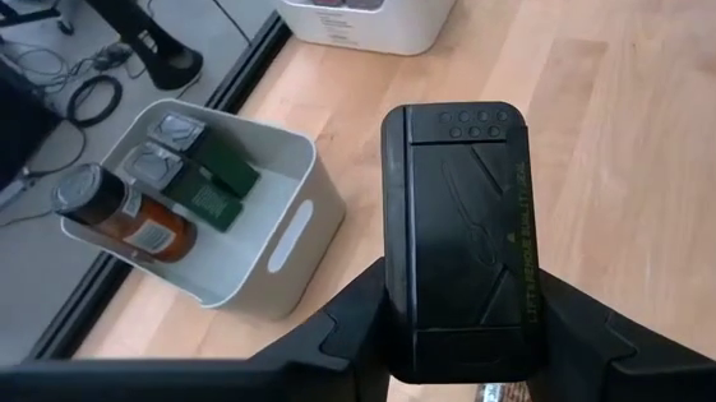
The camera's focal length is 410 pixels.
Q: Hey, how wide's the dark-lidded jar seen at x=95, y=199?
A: 4.1 cm
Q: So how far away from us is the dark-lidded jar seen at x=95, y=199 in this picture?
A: 29.4 cm
